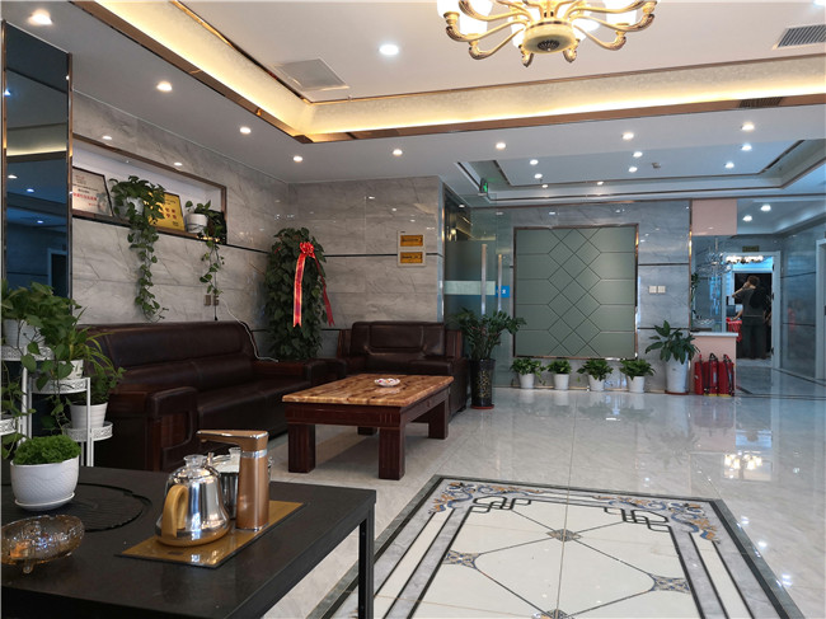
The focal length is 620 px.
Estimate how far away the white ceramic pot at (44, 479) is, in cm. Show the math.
Endpoints: (10, 482), (77, 482)
Physical size ≈ 15.0 cm
Apparent size = 77 - 10 = 67 px
Distance from the camera = focal length * physical size / apparent size = 620 * 15.0 / 67 = 138.8 cm
